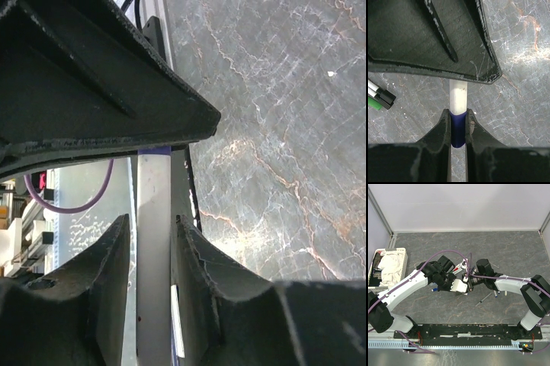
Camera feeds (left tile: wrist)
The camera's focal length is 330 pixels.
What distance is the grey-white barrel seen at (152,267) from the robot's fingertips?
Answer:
Around 1.2 inches, I'd say.
